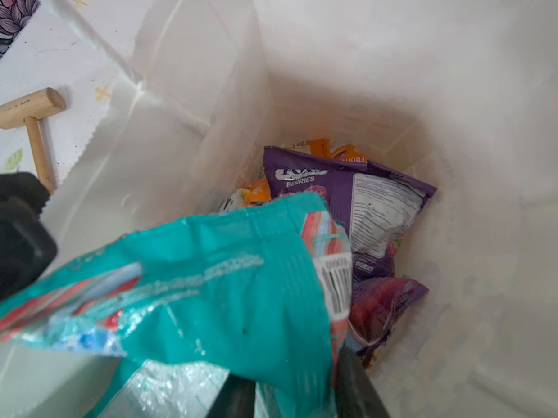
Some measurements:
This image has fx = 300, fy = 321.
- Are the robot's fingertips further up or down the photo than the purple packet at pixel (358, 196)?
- Down.
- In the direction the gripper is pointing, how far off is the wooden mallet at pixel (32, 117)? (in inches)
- Approximately 12.4 inches.
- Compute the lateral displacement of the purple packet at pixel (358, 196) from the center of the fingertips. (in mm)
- 46 millimeters right.
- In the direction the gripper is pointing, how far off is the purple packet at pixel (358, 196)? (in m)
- Approximately 0.125 meters.
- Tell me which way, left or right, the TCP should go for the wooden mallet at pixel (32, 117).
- Left.
